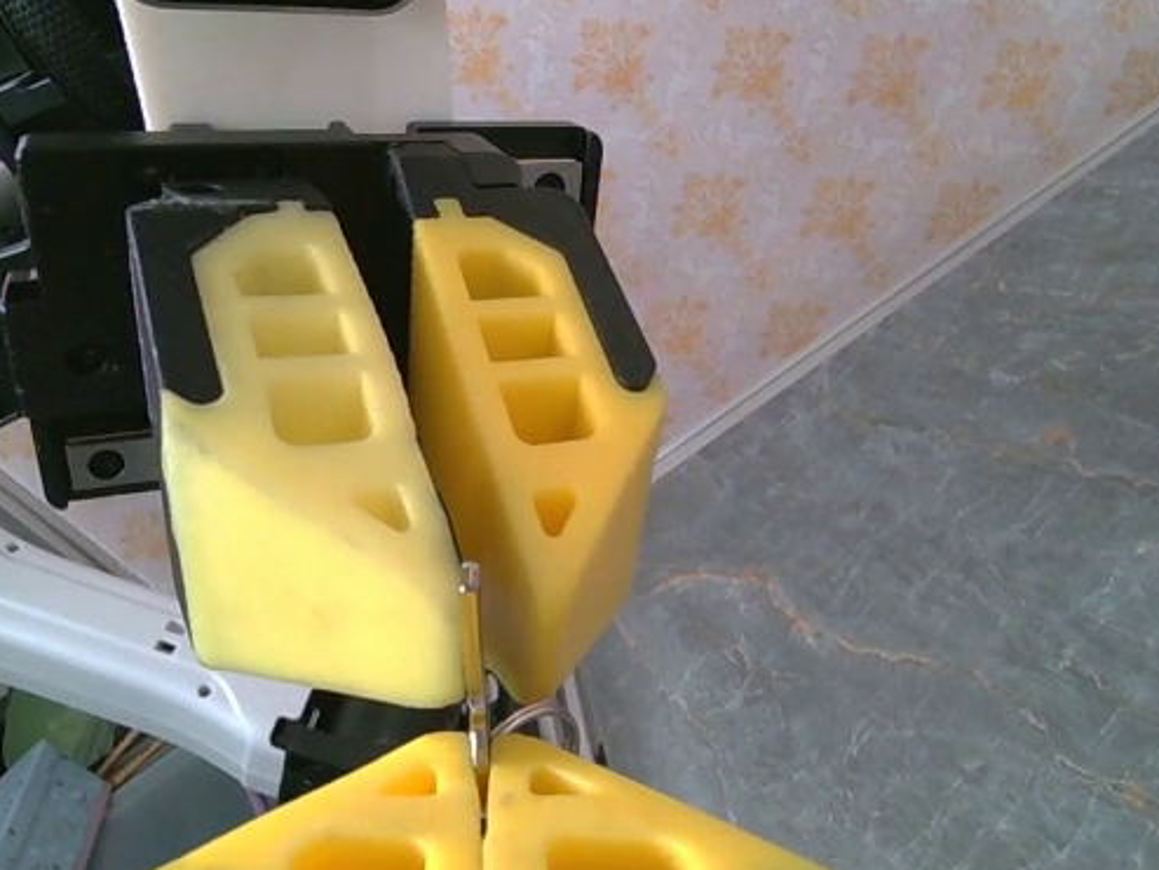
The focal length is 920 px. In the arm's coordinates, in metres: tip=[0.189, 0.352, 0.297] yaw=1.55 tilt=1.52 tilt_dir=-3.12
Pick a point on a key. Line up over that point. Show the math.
Key: pixel (475, 655)
Going straight down, the gripper lands at: (494, 782)
Offset right in the image ~ 0.007 m (as if seen from straight overhead; perspective puts the point's pixel left of the landing spot)
Offset up in the image ~ 0.004 m
Image right, in the arm's axes = (cos(yaw), sin(yaw)) = (cos(1.55), sin(1.55)) = (0.021, 1.000)
Image up, in the arm's axes = (-sin(yaw), cos(yaw)) = (-1.000, 0.021)
Move = offset right * image right + offset up * image up = 0.007 * (0.021, 1.000) + 0.004 * (-1.000, 0.021) = (-0.004, 0.007) m
Target = tip + move = (0.189, 0.352) + (-0.004, 0.007) = (0.185, 0.359) m
Length of the move = sqrt((-0.004)**2 + 0.007**2) = 0.008 m
Lined up to begin with (within 0.02 m)? 0.008 < 0.02, so yes
